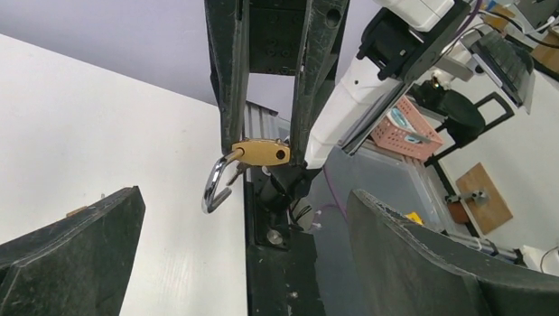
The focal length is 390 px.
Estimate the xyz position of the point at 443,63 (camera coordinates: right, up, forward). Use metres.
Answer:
(0.392, 0.226, 0.952)

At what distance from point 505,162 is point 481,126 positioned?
3.063ft

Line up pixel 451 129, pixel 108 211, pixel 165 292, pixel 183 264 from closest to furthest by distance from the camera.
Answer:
1. pixel 108 211
2. pixel 165 292
3. pixel 183 264
4. pixel 451 129

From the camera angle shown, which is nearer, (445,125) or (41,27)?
(41,27)

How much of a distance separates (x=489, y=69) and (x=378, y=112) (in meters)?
0.260

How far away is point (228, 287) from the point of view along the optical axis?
0.599 metres

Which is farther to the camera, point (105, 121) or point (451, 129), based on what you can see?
point (451, 129)

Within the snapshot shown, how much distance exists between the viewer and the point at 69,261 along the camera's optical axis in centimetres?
9.0

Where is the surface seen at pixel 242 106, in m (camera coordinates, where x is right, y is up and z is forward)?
(-0.022, 0.029, 0.224)

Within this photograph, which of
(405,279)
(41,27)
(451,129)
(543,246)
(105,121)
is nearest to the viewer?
(405,279)

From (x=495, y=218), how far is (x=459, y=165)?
49.3 cm

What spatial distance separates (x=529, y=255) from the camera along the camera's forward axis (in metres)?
1.030

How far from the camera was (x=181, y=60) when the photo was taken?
86.1 cm

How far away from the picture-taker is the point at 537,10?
27.35 inches

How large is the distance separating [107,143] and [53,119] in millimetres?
97

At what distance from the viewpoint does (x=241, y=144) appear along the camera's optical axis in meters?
0.202

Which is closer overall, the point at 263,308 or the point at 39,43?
the point at 263,308

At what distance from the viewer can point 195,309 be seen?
0.550m

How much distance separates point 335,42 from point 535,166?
2678 millimetres

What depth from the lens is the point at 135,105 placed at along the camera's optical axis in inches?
30.50

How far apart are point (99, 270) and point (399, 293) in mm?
80

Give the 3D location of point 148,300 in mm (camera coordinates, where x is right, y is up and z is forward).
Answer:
(-179, -193, 525)

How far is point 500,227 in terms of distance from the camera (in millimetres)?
2518
